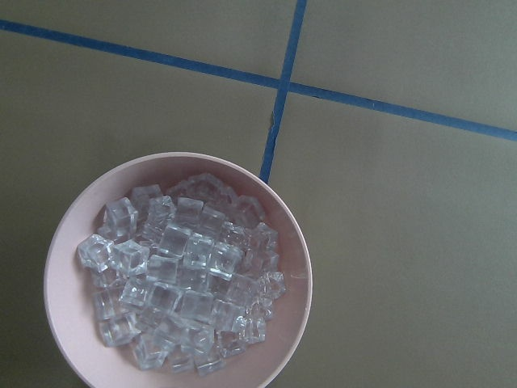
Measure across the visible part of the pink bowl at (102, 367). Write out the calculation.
True size ≈ 20.1 cm
Edge pixels: (45, 270), (310, 270)
Apparent size = 310 − 45 = 265 px
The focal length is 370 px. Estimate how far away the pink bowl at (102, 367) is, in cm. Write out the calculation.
Distance from the camera = focal length × true size / apparent size = 370 × 20.1 / 265 = 28.1 cm
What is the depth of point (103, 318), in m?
0.325
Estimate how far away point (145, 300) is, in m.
0.324
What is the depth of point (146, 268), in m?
0.321
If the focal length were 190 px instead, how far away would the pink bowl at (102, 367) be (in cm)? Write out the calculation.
Distance from the camera = focal length × true size / apparent size = 190 × 20.1 / 265 = 14.4 cm
